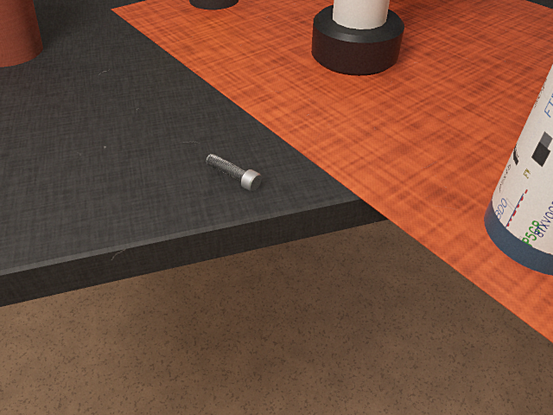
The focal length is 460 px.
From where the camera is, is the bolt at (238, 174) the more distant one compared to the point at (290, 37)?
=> Nope
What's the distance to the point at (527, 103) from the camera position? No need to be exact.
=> It's about 0.36 metres away.
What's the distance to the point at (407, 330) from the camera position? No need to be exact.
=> Around 1.08 metres.
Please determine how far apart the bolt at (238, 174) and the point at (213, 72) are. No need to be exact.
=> About 0.15 metres, straight-line.
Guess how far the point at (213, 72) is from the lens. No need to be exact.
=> It's about 0.39 metres away.
